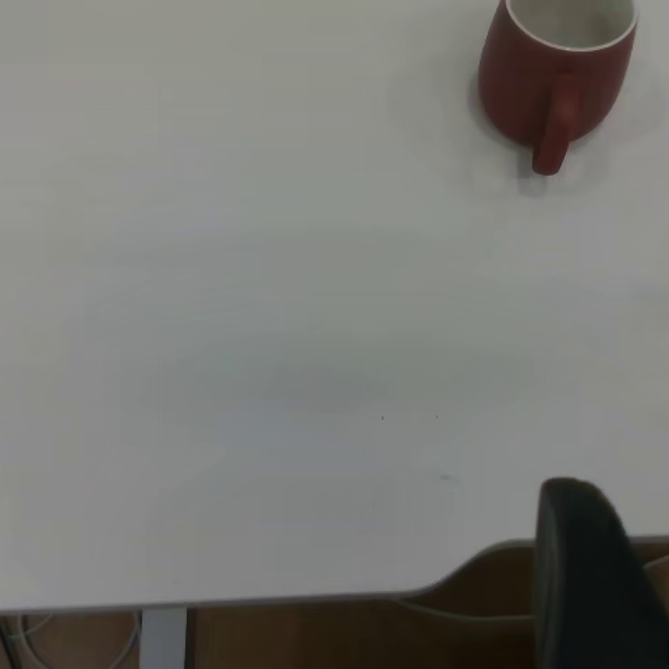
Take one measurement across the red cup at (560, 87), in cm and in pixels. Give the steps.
True size ≈ 9.2 cm
Edges: (478, 87), (620, 87)
Size in pixels = 620 - 478 = 142 px
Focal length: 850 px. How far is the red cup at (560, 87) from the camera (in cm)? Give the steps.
Depth = focal length · true size / size in pixels = 850 · 9.2 / 142 = 55.1 cm
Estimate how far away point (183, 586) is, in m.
0.45
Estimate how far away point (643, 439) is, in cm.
49.1
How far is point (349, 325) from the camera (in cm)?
51.8
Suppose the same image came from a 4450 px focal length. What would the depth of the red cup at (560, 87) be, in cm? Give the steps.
Depth = focal length · true size / size in pixels = 4450 · 9.2 / 142 = 288.3 cm
